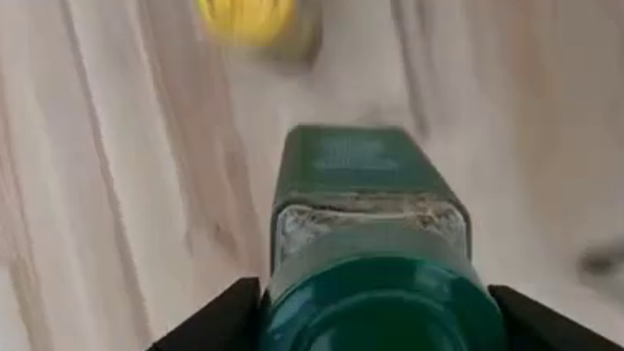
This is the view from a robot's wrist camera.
Q: Which has the larger depth value, the spot at (367, 287) or the spot at (7, 246)?
A: The spot at (7, 246) is more distant.
Q: Is the spot at (432, 343) further back in the scene than the spot at (367, 45)? True or false?
A: false
Q: I want the one farther from the camera, the spot at (41, 168) or the spot at (603, 61).
A: The farther one is the spot at (41, 168).
Q: What is the Euclidean distance between the spot at (367, 45) and the spot at (27, 37), in centimeters?
A: Somewhere around 25.0 cm.
Q: depth of the spot at (27, 37)
I need it in centimeters.
A: It's roughly 40.4 cm from the lens.
